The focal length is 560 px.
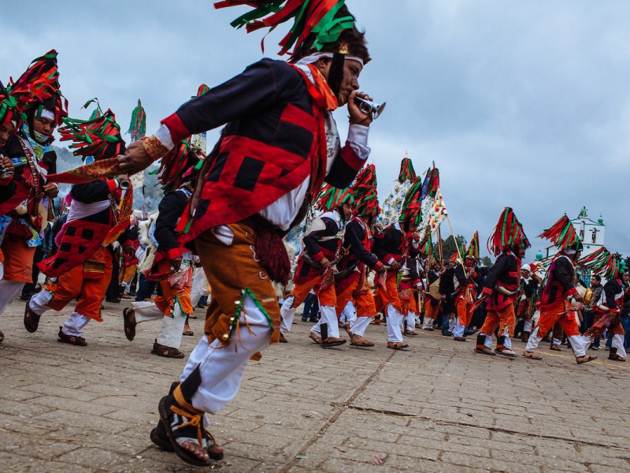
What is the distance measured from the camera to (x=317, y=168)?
275 cm

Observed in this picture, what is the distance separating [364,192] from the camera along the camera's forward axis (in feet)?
29.7

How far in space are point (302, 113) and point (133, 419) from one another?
1915 millimetres

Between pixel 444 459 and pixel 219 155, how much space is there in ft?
6.36

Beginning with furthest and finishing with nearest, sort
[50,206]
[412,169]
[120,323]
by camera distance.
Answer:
[412,169] → [120,323] → [50,206]

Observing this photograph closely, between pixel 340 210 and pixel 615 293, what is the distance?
8.28 meters

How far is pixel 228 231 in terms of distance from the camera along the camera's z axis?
2.43 meters

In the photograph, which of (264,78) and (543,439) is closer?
(264,78)

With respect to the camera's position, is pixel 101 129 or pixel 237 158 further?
pixel 101 129

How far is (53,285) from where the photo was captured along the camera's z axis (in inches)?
221

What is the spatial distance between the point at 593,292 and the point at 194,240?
15875mm

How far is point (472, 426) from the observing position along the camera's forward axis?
3732 mm

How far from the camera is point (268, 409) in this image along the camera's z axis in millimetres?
3656

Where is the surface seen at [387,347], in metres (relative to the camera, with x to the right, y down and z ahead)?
(1.17, 1.79, 9.05)

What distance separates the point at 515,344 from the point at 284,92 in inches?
519

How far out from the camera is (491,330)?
32.3 feet

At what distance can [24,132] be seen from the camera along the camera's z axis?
4734mm

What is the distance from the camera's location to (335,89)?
2811 mm

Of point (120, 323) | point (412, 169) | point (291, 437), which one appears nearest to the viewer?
point (291, 437)

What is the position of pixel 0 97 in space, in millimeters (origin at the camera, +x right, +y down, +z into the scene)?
(-2236, -988, 3969)

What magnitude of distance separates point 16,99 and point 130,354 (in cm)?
252

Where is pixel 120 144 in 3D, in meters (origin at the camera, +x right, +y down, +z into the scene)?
(-1.90, -0.89, 5.44)

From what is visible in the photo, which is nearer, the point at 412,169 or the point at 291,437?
the point at 291,437
